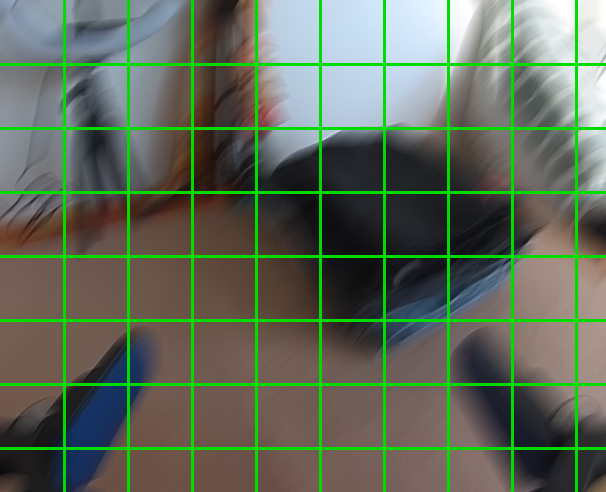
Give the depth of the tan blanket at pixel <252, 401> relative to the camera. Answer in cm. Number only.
26.2
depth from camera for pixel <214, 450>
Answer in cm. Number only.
22.5
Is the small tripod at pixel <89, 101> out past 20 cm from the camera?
Yep.
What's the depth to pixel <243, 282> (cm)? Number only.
37.8
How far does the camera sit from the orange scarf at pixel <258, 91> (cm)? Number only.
42.1
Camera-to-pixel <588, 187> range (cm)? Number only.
50.8
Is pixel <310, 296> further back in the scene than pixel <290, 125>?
Nope.
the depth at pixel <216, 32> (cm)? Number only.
41.1
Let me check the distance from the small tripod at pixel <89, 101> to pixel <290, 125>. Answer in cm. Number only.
32.0
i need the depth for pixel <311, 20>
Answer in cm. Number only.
49.0
